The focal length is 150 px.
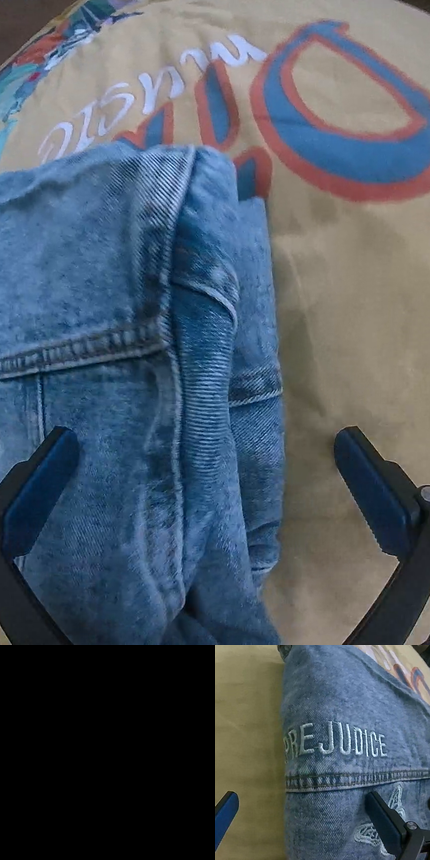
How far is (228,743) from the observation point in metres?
0.140

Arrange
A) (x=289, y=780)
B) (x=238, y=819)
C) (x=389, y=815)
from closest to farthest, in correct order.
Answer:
(x=389, y=815) → (x=289, y=780) → (x=238, y=819)

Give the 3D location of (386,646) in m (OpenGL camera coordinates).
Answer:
(0.196, 0.295, -0.323)

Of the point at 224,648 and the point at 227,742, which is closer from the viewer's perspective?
the point at 227,742

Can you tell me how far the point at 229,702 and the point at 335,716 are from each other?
0.441ft

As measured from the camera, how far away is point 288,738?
11.0 centimetres

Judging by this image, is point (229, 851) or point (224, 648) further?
point (224, 648)

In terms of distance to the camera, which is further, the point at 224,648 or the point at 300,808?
the point at 224,648

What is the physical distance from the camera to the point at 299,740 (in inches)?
4.04

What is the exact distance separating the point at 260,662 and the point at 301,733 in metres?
0.159

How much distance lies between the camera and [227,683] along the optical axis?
0.507 ft

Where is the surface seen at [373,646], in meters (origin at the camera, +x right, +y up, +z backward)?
(0.141, 0.264, -0.295)

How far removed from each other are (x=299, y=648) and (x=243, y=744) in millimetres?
117

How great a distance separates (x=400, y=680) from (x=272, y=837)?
365mm

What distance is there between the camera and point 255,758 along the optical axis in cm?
14.6

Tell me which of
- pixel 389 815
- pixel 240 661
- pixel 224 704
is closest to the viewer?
pixel 389 815

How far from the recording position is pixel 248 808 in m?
0.131

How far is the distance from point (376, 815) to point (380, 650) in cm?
38.5

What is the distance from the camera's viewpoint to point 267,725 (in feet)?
0.520

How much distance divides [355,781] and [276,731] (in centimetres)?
10.3

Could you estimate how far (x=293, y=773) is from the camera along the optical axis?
99 millimetres

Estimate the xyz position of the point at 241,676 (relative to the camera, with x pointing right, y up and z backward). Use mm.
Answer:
(-106, 104, -163)

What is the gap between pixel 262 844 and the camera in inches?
4.94
